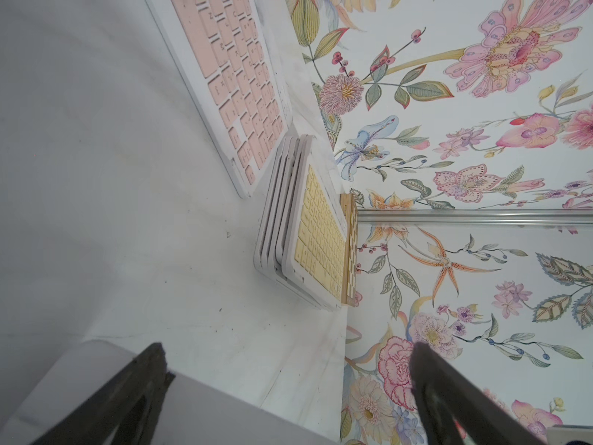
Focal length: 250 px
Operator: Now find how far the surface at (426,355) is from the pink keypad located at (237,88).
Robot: 20.1cm
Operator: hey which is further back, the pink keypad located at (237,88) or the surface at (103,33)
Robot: The more distant is the pink keypad located at (237,88).
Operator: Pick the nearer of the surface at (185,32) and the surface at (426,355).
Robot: The surface at (426,355), it seems.
